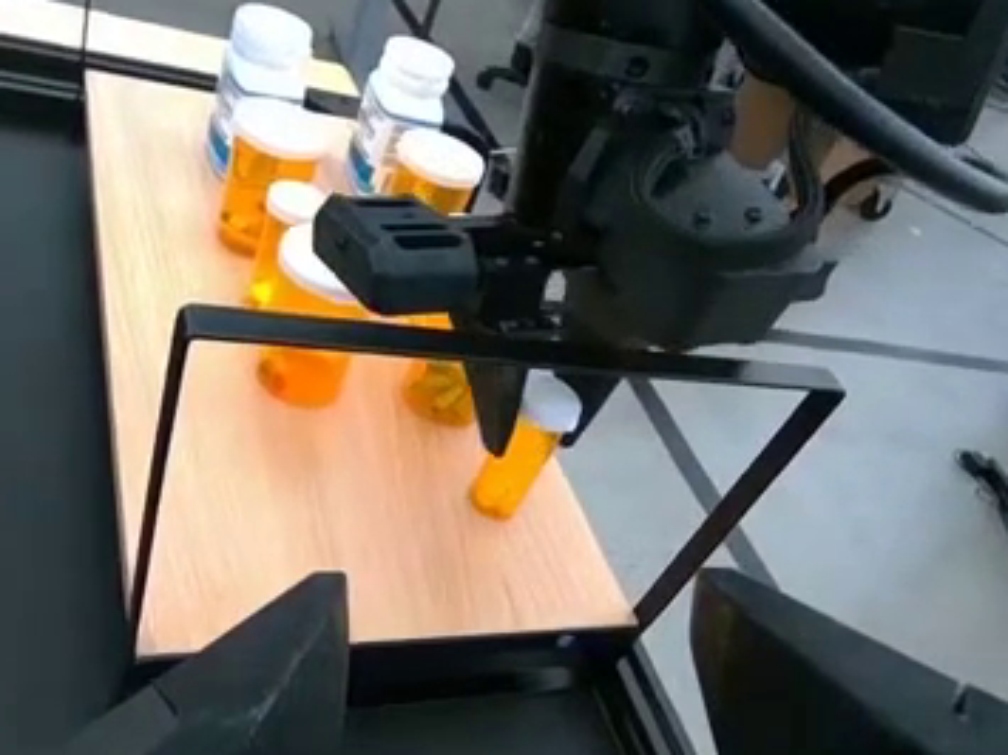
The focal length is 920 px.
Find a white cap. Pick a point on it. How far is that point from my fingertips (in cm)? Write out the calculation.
Where the fingertips would meet: pixel (518, 603), depth ≈ 10.9 cm
White cap: pixel (430, 149), depth ≈ 46.3 cm
Ahead = object depth - fingertip depth = 46.3 - 10.9 = 35.4 cm
Right of the fingertips ≈ -1.0 cm
Down from the fingertips ≈ -16.9 cm
Straight-line distance = √(ahead² + right² + down²) = √(35.4² + (-1.0)² + (-16.9)²) = 39.2 cm
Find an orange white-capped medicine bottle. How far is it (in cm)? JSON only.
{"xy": [549, 418], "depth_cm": 35.5}
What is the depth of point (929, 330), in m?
2.992
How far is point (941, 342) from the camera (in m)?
2.963
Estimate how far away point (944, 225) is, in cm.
381.5
